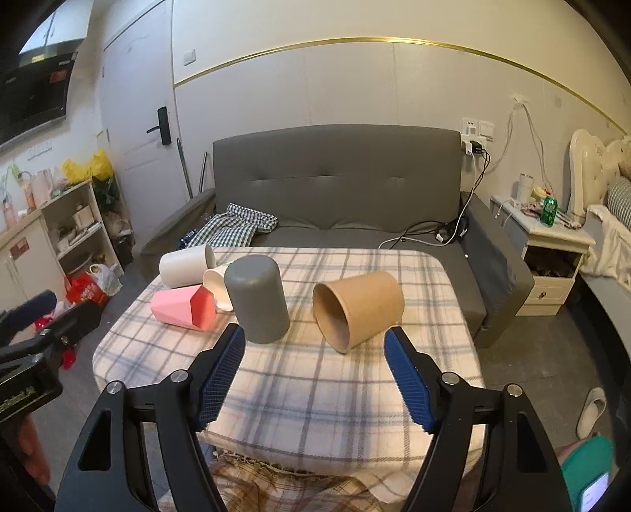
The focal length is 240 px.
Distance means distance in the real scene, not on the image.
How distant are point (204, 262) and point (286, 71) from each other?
0.993 metres

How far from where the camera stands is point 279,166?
100.5cm

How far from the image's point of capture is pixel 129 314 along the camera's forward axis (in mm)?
356

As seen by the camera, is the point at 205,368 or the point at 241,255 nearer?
the point at 205,368

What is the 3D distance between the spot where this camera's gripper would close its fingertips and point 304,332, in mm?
199

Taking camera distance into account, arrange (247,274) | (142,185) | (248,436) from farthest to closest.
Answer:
(142,185), (247,274), (248,436)

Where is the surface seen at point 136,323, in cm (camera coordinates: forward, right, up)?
(33.7, -31.7, -10.6)

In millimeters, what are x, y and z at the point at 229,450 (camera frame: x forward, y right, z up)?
(196, -94, -205)

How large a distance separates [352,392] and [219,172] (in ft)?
3.820

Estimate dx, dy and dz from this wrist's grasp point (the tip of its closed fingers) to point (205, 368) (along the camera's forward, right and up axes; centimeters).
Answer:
(-5.2, -4.2, -0.2)

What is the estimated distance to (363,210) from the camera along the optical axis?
989 mm

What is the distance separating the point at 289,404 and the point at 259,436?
0.050 metres

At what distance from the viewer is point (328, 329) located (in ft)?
1.030

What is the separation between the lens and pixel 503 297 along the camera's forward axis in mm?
509

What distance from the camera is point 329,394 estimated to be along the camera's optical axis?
237 millimetres

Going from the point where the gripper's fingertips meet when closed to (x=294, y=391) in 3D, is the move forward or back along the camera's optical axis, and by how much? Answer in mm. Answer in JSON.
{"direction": "forward", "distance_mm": 113}

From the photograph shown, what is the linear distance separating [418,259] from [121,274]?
6.591 feet

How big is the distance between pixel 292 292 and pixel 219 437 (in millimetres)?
251

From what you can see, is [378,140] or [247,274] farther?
[378,140]

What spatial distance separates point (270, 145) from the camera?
0.974 metres

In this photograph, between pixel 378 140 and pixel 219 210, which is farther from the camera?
pixel 219 210

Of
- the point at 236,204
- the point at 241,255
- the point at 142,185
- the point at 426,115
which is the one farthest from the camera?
the point at 142,185

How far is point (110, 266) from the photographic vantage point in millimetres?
1396

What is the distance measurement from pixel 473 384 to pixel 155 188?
74.03 inches

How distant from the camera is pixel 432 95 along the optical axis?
0.768 metres

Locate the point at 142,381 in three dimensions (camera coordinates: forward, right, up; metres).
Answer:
(0.242, -0.236, -0.160)

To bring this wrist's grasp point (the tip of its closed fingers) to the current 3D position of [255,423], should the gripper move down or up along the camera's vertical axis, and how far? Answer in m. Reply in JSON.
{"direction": "down", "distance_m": 0.129}
